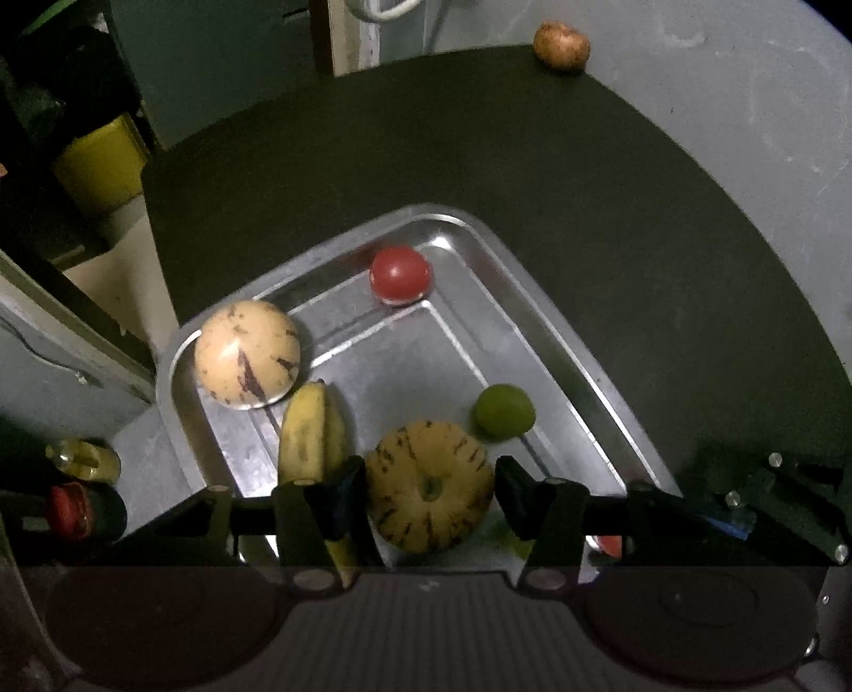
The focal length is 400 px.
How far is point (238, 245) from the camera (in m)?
0.219
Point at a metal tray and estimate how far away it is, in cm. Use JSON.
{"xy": [424, 359], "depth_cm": 20.3}
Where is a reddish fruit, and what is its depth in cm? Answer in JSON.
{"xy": [400, 272], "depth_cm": 18.9}
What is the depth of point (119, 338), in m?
0.754
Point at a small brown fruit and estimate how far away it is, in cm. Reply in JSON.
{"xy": [560, 47], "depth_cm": 29.7}
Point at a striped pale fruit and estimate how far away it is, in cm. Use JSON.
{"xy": [430, 477], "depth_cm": 12.8}
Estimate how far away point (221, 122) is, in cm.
26.2
